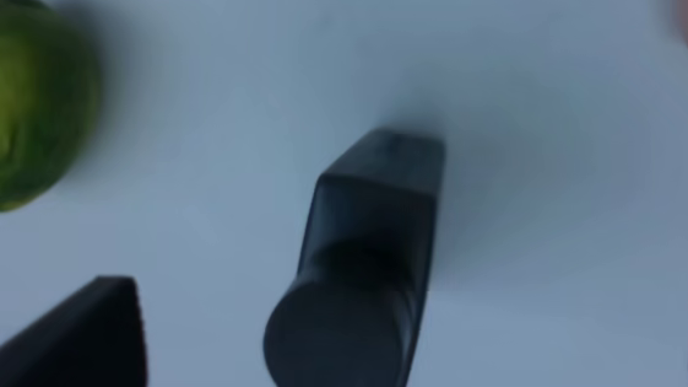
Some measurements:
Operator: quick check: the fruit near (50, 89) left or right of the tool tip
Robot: left
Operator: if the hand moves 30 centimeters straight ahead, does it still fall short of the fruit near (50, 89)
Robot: nope
